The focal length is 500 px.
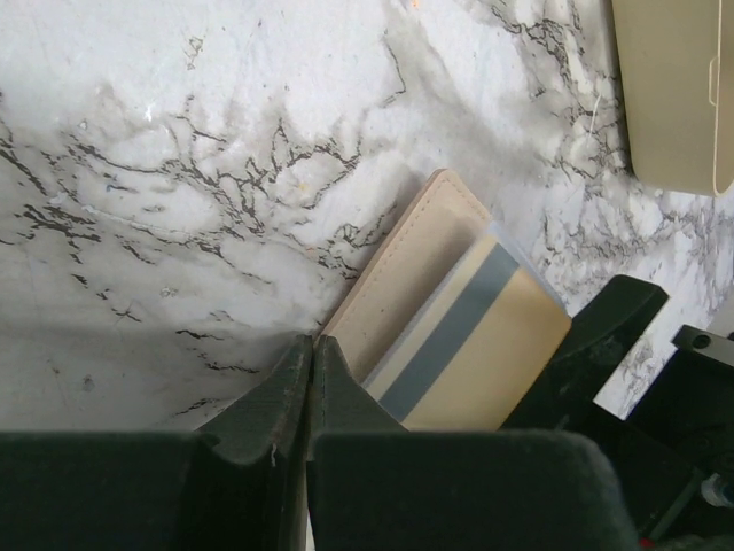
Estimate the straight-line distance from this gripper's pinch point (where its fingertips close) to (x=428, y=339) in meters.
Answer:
0.038

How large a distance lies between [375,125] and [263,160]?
0.041m

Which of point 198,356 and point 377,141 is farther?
point 377,141

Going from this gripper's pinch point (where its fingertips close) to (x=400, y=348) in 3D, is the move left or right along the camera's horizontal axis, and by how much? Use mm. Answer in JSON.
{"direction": "right", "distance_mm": 26}

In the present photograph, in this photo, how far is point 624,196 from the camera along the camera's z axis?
307 millimetres

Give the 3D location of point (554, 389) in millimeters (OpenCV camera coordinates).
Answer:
(69, 42, 188)

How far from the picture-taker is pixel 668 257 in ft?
1.334

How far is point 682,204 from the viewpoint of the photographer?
0.395 metres

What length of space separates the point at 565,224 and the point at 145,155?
0.214 m

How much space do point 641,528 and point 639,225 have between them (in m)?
0.228

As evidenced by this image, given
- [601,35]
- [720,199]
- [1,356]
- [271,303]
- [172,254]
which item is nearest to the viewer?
[1,356]

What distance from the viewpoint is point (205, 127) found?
11.3 centimetres

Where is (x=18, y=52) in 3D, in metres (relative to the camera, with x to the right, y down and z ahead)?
(-0.062, -0.040, 0.085)

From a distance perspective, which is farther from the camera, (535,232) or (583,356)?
(535,232)

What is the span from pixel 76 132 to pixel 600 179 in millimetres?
258

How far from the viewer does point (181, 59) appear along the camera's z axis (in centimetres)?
10.5

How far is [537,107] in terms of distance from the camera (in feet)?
0.691

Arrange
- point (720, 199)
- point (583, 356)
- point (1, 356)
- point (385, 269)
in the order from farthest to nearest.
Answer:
point (720, 199) → point (583, 356) → point (385, 269) → point (1, 356)

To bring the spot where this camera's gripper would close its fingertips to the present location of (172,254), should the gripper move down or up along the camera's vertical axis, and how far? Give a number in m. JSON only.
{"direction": "up", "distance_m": 0.026}

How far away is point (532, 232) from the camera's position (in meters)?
0.236

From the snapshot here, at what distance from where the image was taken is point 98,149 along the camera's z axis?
98mm

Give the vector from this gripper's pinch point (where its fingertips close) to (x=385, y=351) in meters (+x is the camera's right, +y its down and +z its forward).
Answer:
(0.022, 0.005, 0.020)

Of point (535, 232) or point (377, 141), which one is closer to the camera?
point (377, 141)

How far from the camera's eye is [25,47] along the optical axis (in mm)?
85

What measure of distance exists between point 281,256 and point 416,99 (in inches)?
2.67

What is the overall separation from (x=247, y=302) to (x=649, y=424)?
157 mm

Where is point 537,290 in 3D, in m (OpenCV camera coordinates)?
(0.060, 0.006, 0.181)
